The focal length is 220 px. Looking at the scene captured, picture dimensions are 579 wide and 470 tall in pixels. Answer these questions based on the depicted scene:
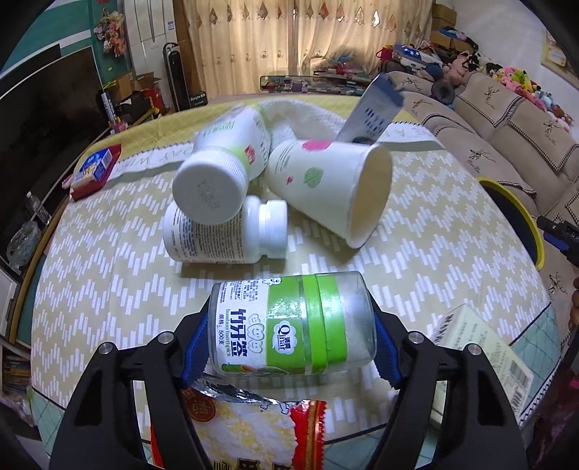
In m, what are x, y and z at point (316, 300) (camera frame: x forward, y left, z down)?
(0.088, -0.012, 0.026)

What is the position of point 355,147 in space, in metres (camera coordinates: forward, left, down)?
(0.123, -0.041, -0.055)

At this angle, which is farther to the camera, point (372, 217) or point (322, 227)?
point (322, 227)

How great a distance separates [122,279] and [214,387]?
0.118 metres

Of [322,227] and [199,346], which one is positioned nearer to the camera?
[199,346]

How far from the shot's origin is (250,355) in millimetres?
78

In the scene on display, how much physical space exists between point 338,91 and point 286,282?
2.411m

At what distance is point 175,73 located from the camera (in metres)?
1.493

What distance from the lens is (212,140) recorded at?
0.116m

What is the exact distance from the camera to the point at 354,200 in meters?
0.119

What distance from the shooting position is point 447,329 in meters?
0.106

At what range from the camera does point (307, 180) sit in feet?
0.465

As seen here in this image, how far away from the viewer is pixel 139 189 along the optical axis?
0.705 feet

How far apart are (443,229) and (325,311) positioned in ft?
0.555

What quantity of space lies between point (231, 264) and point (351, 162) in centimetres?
10.8

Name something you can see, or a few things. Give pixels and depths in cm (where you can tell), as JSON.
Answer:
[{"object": "paper cup", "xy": [333, 184], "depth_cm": 12.6}, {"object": "red box", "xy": [96, 170]}, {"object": "cream carton", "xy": [502, 360]}, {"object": "blue-white tube", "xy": [373, 112], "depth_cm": 11.6}, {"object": "snack wrapper", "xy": [253, 427], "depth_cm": 8.6}, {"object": "clear toothpick jar", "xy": [290, 325]}]

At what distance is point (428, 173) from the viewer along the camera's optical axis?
9.18 inches

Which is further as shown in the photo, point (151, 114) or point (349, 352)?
point (151, 114)
